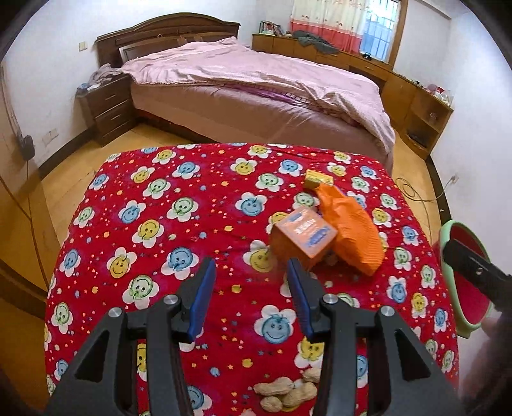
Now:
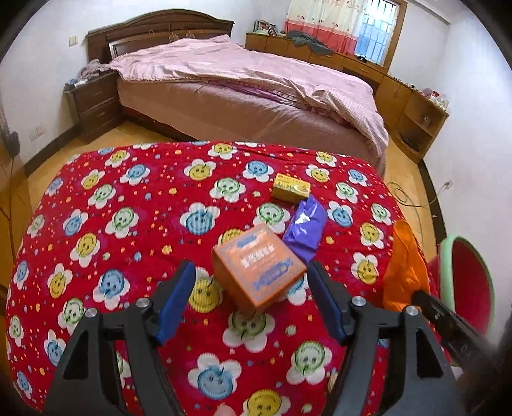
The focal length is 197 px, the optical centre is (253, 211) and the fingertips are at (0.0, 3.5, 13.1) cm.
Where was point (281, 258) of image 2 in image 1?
[321, 226]
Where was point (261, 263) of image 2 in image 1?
[308, 230]
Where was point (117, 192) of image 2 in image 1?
[172, 185]
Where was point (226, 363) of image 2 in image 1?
[284, 311]
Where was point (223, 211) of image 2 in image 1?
[269, 198]
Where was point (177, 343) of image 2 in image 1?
[244, 299]
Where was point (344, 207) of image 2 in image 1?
[359, 195]
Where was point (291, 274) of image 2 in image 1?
[330, 236]
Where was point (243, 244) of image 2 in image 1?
[293, 219]
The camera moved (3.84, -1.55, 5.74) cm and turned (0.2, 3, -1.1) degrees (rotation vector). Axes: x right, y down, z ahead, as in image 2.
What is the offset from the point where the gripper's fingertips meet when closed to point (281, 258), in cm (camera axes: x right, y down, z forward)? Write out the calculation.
Match in image 1: (321, 226)
Lens distortion: small
With the camera's turn undone = (321, 226) rotated by (-0.2, -3, 1.1) degrees = (309, 228)
Parallax in y = 228 - 258 = -30 px
Pixels from centre = 228 - 211 = 17 px
Depth = (focal length · move down - pixels from centre · move ahead) / parallax = (197 · (-1.55) - 17 · 5.74) / (-30) = (-305.35 - 97.58) / (-30) = -402.93 / (-30) = 13.4 cm
Right of the camera = (x - centre x) · depth / focal length = (281 - 253) · 13.4 / 197 = 1.9 cm
Down from the camera = (y - centre y) · depth / focal length = (258 - 211) · 13.4 / 197 = 3.2 cm
From the fingertips = (right, down, depth) - fingertips = (1.9, 3.2, 13.4) - (0.0, 3.5, 13.1) = (1.9, -0.3, 0.3) cm
Would the fingertips close on that exact spot? yes
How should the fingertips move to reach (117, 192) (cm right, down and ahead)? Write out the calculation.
Match in image 1: (172, 185)
Lens distortion: too large to triangulate
Depth ≈ 19.8 cm
Right of the camera ≈ -16.7 cm
Down from the camera ≈ -2.3 cm
From the fingertips = (right, down, depth) - fingertips = (-16.7, -2.3, 19.8) - (0.0, 3.5, 13.1) = (-16.7, -5.8, 6.7) cm
Would the fingertips close on that exact spot? no
